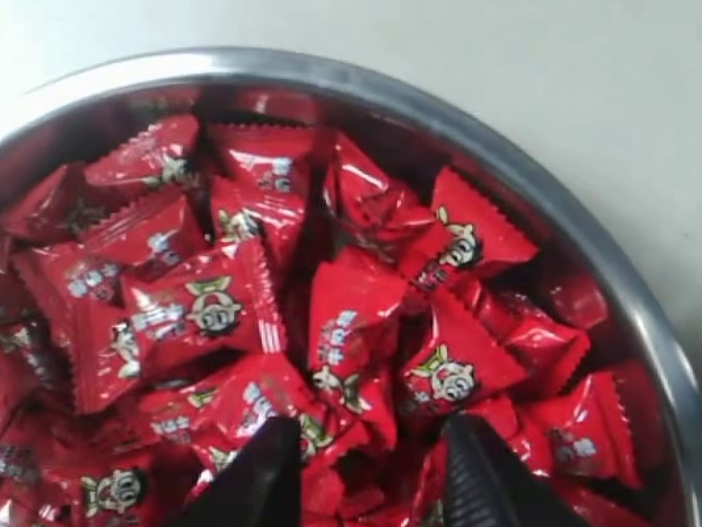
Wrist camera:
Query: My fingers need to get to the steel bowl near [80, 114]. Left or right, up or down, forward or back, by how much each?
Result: Left: 73 millimeters, up: 55 millimeters and forward: 69 millimeters.
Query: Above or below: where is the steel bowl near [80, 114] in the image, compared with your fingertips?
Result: Above.
